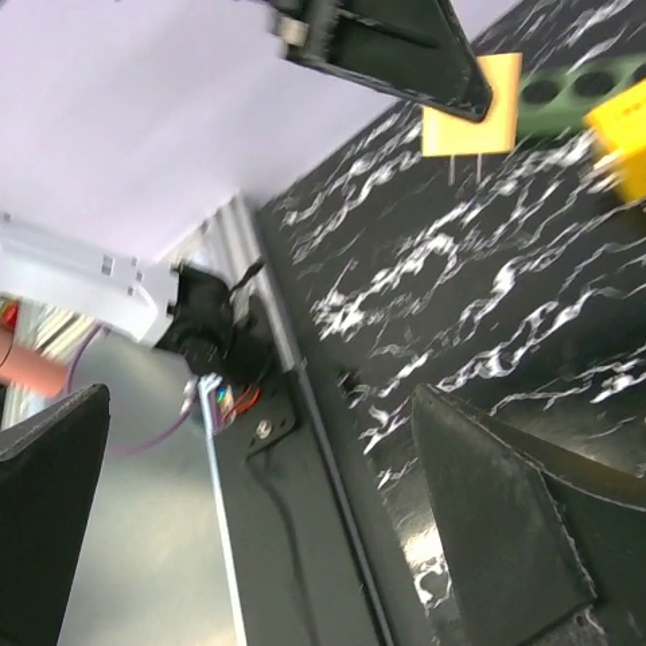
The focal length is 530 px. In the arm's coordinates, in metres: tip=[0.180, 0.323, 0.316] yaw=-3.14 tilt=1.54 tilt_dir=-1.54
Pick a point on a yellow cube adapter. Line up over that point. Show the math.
Yellow cube adapter: at (641, 128)
Spot straight below the gripper: (539, 582)
Error right in the picture ≈ 0.170 m
Error up in the picture ≈ 0.267 m
Picture right, in the arm's axes = (cos(yaw), sin(yaw)) = (cos(-3.14), sin(-3.14)) = (-1.000, -0.002)
Picture up, in the arm's axes = (-sin(yaw), cos(yaw)) = (0.002, -1.000)
Move = error right × picture right + error up × picture up = 0.170 × (-1.000, -0.002) + 0.267 × (0.002, -1.000) = (-0.169, -0.267) m
Goal = tip + move = (0.180, 0.323) + (-0.169, -0.267) = (0.011, 0.056) m
Length of the move = √((-0.169)² + (-0.267)²) = 0.316 m
Lined up before moving (within 0.02 m)? 0.316 ≥ 0.02, so no
